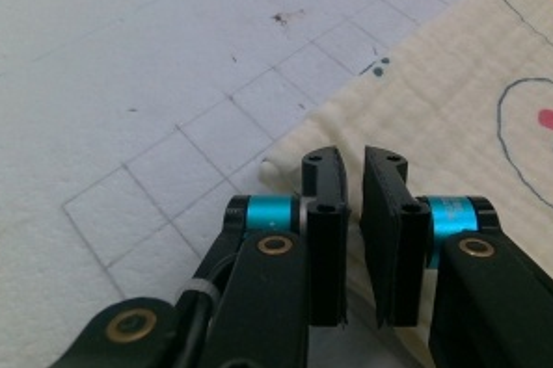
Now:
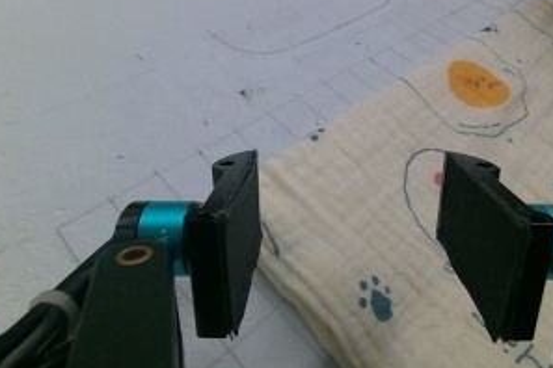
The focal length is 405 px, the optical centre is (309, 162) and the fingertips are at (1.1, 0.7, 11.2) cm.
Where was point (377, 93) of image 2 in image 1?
[452, 7]
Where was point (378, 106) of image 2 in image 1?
[457, 25]
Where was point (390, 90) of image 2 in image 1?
[470, 1]
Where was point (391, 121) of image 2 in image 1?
[476, 44]
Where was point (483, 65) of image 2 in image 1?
out of view
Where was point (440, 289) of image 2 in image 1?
out of view
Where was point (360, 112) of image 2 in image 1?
[434, 34]
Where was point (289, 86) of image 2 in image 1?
[336, 5]
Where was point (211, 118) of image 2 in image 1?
[240, 52]
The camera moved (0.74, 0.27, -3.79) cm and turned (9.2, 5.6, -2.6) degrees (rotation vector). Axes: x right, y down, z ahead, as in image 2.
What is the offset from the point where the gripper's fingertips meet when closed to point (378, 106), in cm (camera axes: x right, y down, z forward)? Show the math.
In image 1: (457, 25)
Lens distortion: small
With the camera's turn undone = (457, 25) rotated by (-9.2, -5.6, 2.6) degrees = (413, 103)
Disparity in x = 413 - 378 = 35 px
Pixels from centre = 413 - 309 = 104 px
Depth = (focal length * move right - pixels from centre * move ahead) / disparity = (405 * 0.74 - 104 * (-3.79)) / 35 = (299.7 - (-394.16)) / 35 = 693.86 / 35 = 19.8 cm
Right of the camera = (x - centre x) * depth / focal length = (378 - 309) * 19.8 / 405 = 3.4 cm
Down from the camera = (y - centre y) * depth / focal length = (106 - 162) * 19.8 / 405 = -2.7 cm
Offset = (right, down, depth) - fingertips = (3.4, -2.7, 19.8) - (1.1, 0.7, 11.2) = (2.3, -3.4, 8.6) cm
Between the fingers? no
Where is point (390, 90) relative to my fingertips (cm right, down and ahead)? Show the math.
In image 1: (470, 1)
Lens distortion: small
With the camera's turn undone = (470, 1) rotated by (-9.2, -5.6, 2.6) degrees = (425, 82)
Disparity in x = 425 - 390 = 35 px
Pixels from centre = 425 - 309 = 116 px
Depth = (focal length * move right - pixels from centre * move ahead) / disparity = (405 * 0.74 - 116 * (-3.79)) / 35 = (299.7 - (-439.64)) / 35 = 739.34 / 35 = 21.1 cm
Right of the camera = (x - centre x) * depth / focal length = (390 - 309) * 21.1 / 405 = 4.2 cm
Down from the camera = (y - centre y) * depth / focal length = (90 - 162) * 21.1 / 405 = -3.8 cm
Offset = (right, down, depth) - fingertips = (4.2, -3.8, 21.1) - (1.1, 0.7, 11.2) = (3.1, -4.5, 9.9) cm
Between the fingers? no
